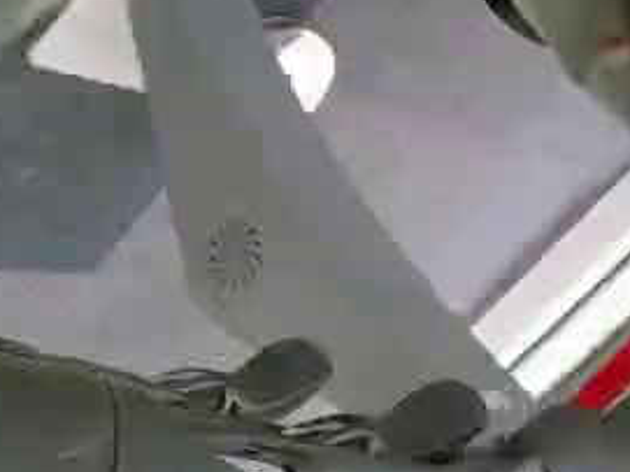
how about point [389, 5], is it farther than 0.9 m from the camera
Answer yes or no. Answer: yes
how about point [175, 315], is it farther than 2 m from the camera
Answer yes or no. Answer: yes
how about point [345, 275], is it farther than 2 m from the camera
Answer yes or no. Answer: no
how about point [180, 324], is it farther than 4 m from the camera
Answer yes or no. Answer: no
how about point [47, 68], is it farther than 3.9 m from the camera
Answer yes or no. Answer: no
